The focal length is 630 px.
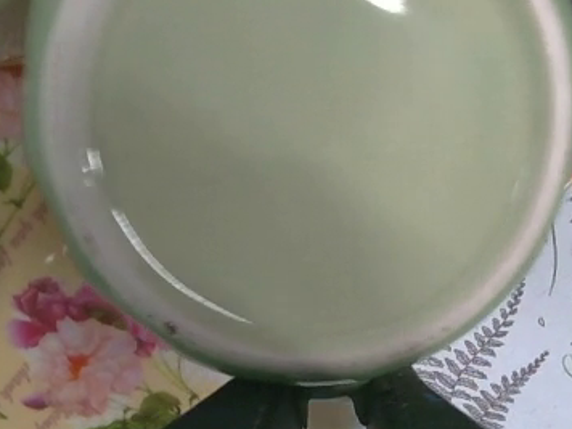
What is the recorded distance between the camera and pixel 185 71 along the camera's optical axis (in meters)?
0.085

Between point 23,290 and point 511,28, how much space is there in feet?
0.492

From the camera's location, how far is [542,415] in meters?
0.200

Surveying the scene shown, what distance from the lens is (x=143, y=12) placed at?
83 mm

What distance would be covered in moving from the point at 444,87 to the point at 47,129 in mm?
53

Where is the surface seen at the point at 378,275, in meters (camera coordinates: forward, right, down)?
(0.091, 0.014, 0.009)

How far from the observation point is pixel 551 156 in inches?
3.45

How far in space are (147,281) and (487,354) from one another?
0.138 metres

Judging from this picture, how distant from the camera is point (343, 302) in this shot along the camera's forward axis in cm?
9.2

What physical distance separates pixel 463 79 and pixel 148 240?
4.9 centimetres

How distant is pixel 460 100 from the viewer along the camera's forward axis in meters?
0.086

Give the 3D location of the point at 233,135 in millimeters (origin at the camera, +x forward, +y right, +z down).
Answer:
(87, -7, -10)

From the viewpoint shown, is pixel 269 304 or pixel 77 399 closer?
pixel 269 304

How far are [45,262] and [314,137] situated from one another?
11.9cm

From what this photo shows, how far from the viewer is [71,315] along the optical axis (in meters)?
0.184

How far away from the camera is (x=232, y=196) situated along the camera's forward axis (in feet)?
0.290

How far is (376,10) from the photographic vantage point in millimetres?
83

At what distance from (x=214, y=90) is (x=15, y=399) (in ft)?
0.477

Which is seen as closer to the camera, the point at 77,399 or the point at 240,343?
the point at 240,343

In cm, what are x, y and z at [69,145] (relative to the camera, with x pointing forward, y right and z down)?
(8.7, -2.8, -0.9)
